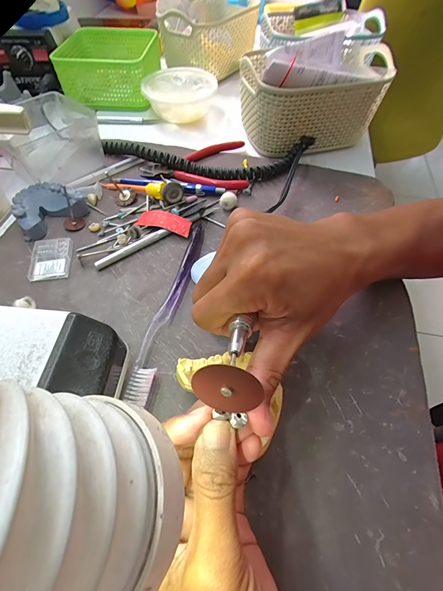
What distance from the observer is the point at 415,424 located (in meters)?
0.215

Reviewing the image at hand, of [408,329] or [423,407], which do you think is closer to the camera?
[423,407]

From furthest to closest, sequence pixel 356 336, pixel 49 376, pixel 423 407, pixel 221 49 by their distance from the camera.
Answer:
1. pixel 221 49
2. pixel 356 336
3. pixel 423 407
4. pixel 49 376

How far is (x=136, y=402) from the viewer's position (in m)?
0.209

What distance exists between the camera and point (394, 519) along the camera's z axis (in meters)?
0.186

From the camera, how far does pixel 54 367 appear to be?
16.2 cm

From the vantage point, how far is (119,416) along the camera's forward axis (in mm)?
94

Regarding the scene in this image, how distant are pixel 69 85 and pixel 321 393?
1.684 ft

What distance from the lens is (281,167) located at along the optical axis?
362 mm

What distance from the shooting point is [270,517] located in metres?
0.184

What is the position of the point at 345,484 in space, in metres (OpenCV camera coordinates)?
(0.077, 0.118, 0.195)

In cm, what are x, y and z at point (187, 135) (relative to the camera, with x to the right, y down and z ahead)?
(-4.8, -22.5, 42.4)

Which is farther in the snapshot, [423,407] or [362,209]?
[362,209]

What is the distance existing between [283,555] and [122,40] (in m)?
0.665

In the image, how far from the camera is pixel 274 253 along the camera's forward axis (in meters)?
0.159

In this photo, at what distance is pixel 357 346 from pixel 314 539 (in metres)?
0.132

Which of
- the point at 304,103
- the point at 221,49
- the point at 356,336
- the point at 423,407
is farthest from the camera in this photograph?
the point at 221,49

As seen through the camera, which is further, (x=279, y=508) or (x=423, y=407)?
(x=423, y=407)

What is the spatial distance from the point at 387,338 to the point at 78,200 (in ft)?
1.035

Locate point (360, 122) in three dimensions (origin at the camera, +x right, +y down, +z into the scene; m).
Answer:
(0.172, -0.215, 0.377)

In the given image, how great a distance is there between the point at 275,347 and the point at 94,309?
16.7 centimetres

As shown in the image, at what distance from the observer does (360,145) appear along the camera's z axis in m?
0.410

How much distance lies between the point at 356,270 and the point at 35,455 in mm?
188
